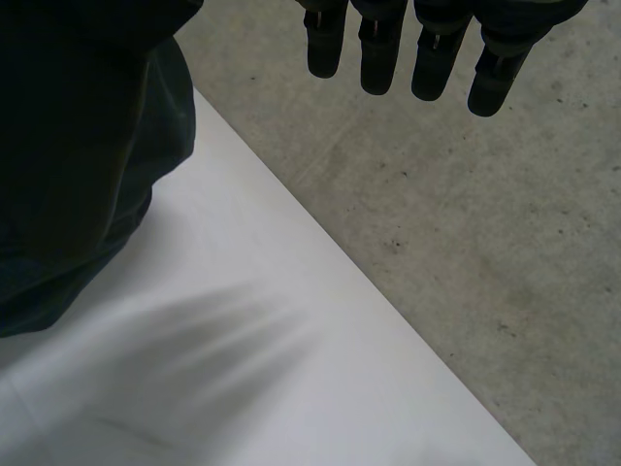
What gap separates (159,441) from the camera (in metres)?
0.200

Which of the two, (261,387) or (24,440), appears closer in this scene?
(24,440)

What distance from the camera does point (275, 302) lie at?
379 mm

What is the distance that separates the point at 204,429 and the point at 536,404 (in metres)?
0.552

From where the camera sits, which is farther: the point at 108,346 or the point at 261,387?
the point at 261,387

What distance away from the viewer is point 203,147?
0.562 meters

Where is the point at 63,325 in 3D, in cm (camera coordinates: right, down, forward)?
(-13.6, 5.4, 21.1)

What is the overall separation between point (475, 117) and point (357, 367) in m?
0.423

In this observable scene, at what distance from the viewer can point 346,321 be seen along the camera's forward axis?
0.465 m

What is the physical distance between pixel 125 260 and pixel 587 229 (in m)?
0.587

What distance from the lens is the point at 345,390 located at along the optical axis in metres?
0.352

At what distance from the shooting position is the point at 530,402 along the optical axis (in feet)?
1.877

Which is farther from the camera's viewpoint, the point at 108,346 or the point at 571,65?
the point at 571,65

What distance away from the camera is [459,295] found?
606mm

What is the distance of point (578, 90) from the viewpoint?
0.530 meters

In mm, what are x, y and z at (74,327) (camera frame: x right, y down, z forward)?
(-132, 55, 215)

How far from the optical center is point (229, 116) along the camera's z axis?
77.4cm

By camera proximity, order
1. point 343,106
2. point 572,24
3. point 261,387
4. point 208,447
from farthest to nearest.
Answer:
1. point 343,106
2. point 572,24
3. point 261,387
4. point 208,447

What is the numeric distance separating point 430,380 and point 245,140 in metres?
0.537

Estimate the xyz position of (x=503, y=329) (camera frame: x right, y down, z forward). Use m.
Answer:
(0.301, 0.153, 0.583)

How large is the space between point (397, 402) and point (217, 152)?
422 millimetres

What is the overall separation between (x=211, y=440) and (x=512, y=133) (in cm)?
56.8

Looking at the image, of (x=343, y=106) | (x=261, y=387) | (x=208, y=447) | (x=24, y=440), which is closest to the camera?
(x=24, y=440)
